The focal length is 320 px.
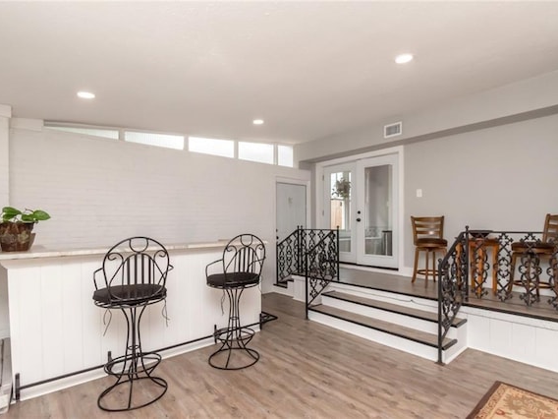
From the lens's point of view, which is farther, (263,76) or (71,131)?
(71,131)

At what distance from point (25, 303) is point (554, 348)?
14.6 feet

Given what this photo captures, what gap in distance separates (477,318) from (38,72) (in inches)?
191

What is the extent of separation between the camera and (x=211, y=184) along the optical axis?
5461mm

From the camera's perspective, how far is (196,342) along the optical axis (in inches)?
136

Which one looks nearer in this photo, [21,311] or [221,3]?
[221,3]

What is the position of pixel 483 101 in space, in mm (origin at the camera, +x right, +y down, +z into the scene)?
(2434, -1277, 3729)

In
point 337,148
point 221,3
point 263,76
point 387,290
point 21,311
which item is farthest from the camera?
point 337,148

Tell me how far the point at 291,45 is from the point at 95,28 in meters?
1.42

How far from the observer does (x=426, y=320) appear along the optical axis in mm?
3350

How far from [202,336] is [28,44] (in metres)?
2.99

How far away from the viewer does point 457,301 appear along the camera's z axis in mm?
3422

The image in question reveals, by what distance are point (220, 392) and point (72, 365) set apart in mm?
1291

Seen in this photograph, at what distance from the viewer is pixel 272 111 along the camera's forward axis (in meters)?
4.30

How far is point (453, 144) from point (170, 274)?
4.10 metres

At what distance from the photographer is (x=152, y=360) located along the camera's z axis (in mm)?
3170

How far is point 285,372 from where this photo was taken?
9.44 ft

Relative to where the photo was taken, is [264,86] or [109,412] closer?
[109,412]

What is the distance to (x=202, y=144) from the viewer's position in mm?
5582

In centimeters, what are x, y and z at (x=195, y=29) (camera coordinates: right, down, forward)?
(-61, -131, 240)

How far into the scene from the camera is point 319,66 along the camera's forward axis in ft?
9.84

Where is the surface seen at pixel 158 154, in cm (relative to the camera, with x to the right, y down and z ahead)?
(-180, -82, 494)

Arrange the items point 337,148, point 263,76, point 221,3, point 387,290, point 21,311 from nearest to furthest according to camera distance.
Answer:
point 221,3 < point 21,311 < point 263,76 < point 387,290 < point 337,148
